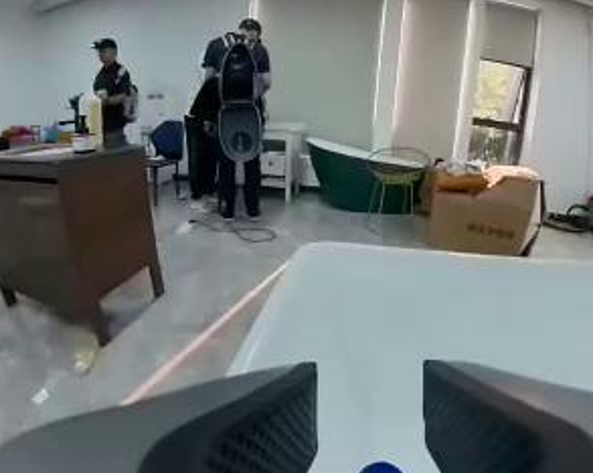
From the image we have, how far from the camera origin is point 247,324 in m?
1.438

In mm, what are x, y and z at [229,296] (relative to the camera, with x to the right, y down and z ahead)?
(-358, 315, 1652)

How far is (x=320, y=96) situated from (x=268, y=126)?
31.79 inches

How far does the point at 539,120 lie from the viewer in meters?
2.786

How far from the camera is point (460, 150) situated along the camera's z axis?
3.347 metres

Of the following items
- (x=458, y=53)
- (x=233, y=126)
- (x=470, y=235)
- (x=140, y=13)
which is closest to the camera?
(x=470, y=235)

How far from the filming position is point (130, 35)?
3753mm

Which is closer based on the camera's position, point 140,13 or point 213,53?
point 213,53

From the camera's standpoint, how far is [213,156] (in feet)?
9.590

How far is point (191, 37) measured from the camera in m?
3.582

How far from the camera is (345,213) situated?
3.050 metres

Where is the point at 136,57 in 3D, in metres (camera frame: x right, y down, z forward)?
(-2.326, -2.389, 3.807)

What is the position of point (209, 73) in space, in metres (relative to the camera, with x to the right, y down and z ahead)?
(-0.738, -1.270, 2.290)

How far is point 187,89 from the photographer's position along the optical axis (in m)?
3.785

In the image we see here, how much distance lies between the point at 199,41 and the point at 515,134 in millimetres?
4315

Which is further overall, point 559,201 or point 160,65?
point 160,65

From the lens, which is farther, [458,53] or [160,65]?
[160,65]

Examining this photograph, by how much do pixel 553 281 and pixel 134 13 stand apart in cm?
539.5

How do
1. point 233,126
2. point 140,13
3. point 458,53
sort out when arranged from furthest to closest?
point 140,13 → point 458,53 → point 233,126

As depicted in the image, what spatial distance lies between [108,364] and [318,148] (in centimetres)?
253.9

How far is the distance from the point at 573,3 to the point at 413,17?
2.126 m

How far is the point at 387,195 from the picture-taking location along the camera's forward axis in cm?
295.3

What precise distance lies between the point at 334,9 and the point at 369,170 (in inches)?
88.58
